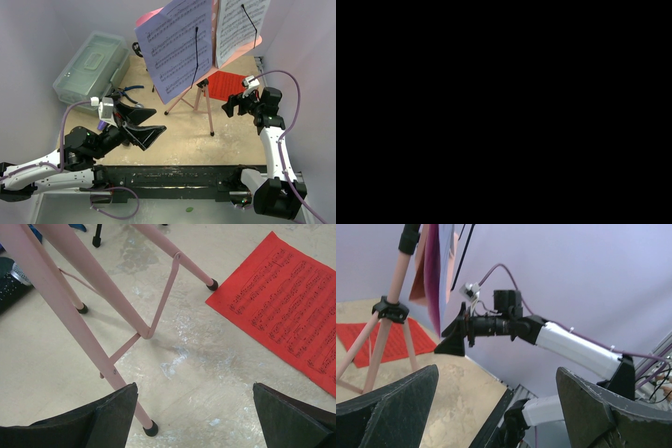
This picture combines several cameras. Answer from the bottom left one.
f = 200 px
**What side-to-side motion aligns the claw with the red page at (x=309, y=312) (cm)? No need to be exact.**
Right 20 cm.

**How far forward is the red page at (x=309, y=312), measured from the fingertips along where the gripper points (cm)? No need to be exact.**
21 cm.

